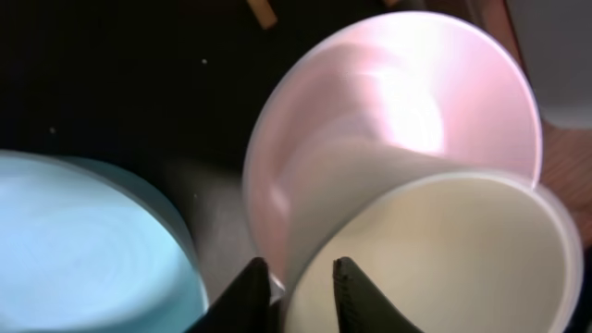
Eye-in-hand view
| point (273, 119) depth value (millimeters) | 134 |
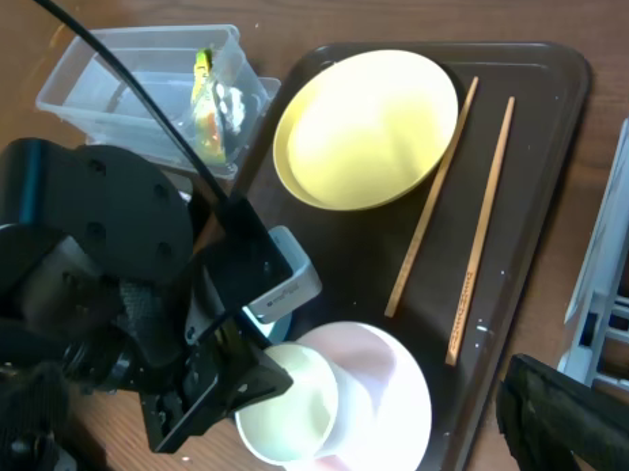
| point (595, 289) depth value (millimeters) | 232 |
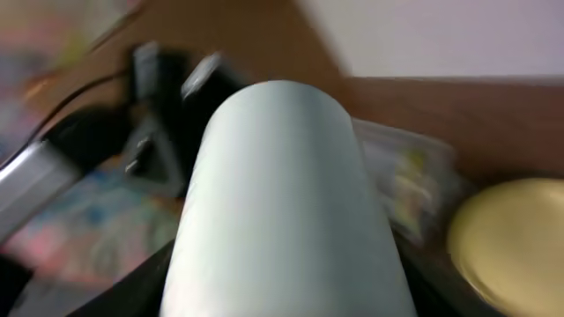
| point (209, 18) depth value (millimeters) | 845 |
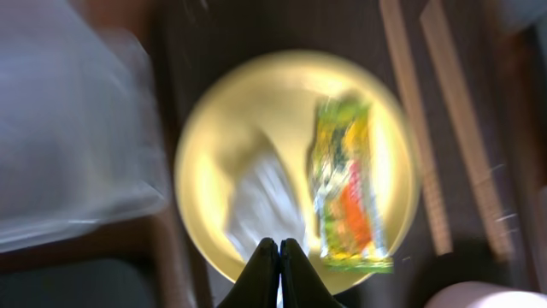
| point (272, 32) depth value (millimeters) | 237 |
